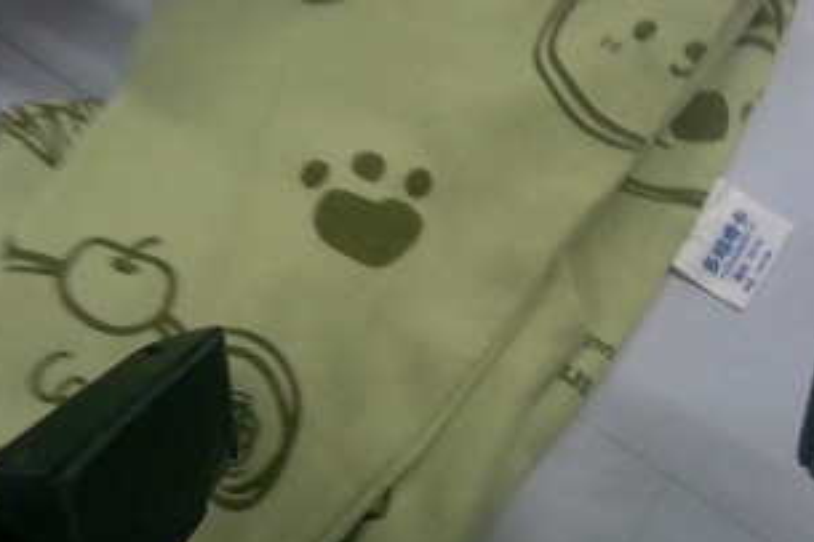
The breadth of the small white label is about 2.0 centimeters.
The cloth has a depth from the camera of 11.8 centimeters.
